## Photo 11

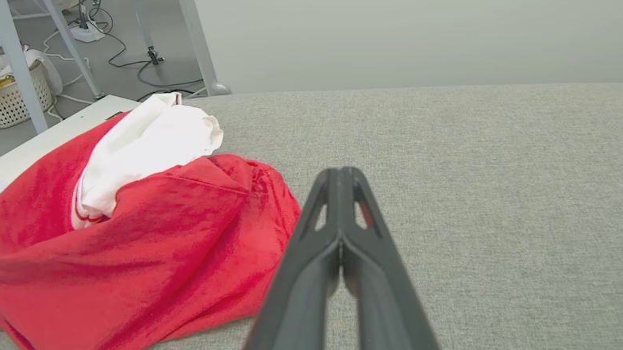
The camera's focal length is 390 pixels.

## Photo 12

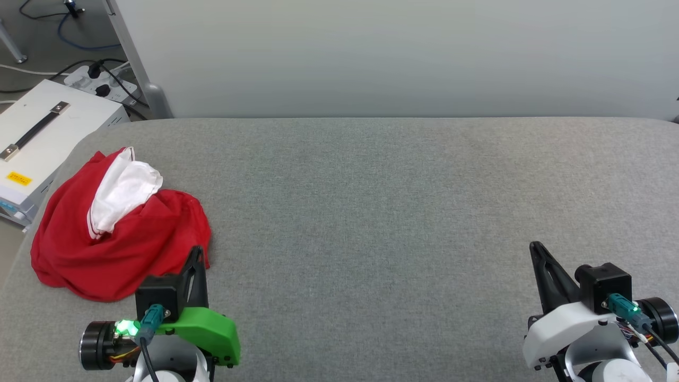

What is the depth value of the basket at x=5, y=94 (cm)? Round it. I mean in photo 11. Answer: 108
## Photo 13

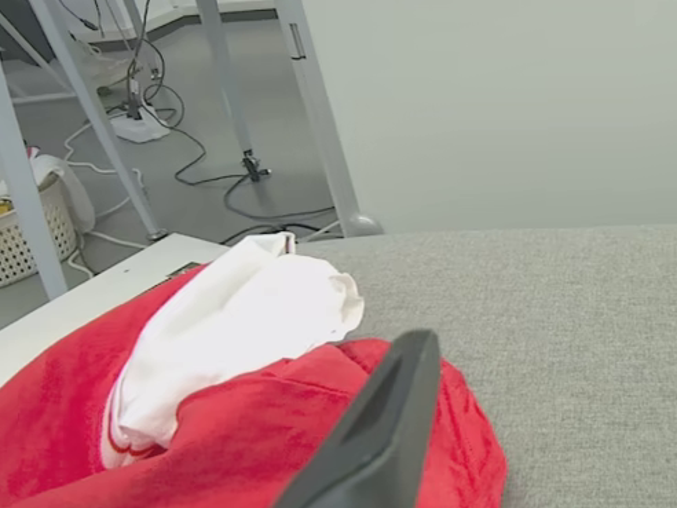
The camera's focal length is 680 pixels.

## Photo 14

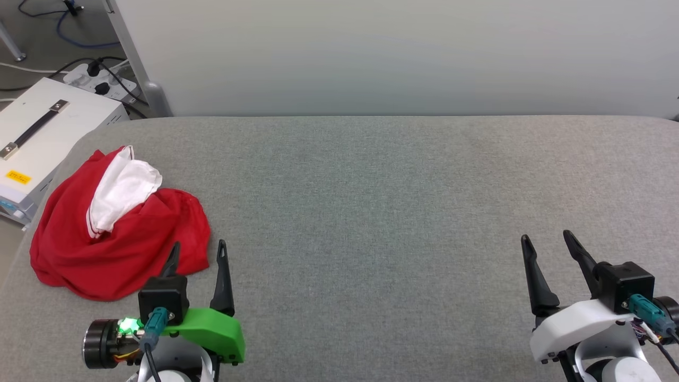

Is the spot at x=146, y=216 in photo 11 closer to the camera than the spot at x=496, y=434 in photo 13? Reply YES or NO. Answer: YES.
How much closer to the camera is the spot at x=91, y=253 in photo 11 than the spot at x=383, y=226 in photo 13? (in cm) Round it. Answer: 54
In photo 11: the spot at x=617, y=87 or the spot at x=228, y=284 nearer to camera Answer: spot at x=228, y=284
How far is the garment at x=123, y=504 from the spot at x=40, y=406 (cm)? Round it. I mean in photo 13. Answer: 8
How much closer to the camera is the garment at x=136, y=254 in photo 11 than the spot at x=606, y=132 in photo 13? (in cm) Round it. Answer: 38
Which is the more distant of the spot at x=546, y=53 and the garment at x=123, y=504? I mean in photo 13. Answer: spot at x=546, y=53
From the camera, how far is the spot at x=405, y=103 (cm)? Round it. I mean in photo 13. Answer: 68
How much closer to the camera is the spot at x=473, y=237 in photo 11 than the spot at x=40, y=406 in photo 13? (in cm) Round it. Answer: 4
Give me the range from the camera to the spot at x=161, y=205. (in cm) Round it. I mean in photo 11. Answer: 23
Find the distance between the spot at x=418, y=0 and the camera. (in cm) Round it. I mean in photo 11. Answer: 57
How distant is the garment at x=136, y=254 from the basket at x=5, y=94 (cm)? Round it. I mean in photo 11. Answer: 117
